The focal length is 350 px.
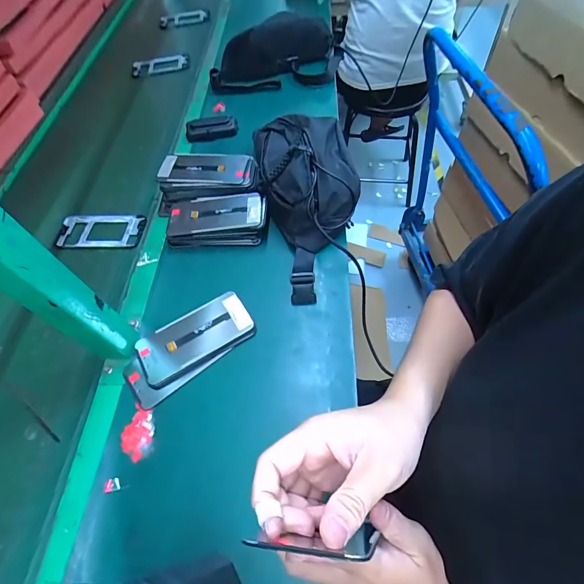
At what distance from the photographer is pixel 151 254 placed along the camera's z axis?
59.1 cm

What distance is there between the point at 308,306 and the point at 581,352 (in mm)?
340

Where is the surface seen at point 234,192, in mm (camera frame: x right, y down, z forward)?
(-97, -167, 586)

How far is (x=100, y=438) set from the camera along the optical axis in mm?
433

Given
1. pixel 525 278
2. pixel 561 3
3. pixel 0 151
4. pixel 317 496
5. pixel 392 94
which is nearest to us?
pixel 525 278

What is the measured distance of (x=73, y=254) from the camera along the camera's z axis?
619 millimetres

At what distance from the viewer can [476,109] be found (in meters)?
0.817

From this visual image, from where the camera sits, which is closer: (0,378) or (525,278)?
(525,278)

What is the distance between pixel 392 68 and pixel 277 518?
4.498ft

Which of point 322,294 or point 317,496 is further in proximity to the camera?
point 322,294

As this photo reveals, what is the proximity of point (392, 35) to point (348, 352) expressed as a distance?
1.075 metres

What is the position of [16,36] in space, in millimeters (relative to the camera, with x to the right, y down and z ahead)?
(-650, -604, 826)

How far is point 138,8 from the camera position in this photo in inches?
44.35

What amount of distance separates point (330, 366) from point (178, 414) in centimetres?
20.3

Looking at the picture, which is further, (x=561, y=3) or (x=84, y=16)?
(x=84, y=16)

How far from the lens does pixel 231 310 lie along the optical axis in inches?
19.66

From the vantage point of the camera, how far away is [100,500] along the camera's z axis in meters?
0.395

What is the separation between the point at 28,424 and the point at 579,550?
57.5cm

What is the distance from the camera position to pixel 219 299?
0.513m

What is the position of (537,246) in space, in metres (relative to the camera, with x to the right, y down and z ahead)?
(0.169, -0.031, 0.241)

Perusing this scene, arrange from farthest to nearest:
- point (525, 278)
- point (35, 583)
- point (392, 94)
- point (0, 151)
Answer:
point (392, 94), point (0, 151), point (35, 583), point (525, 278)

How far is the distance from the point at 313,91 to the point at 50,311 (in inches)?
28.25

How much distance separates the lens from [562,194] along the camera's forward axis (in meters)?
0.235
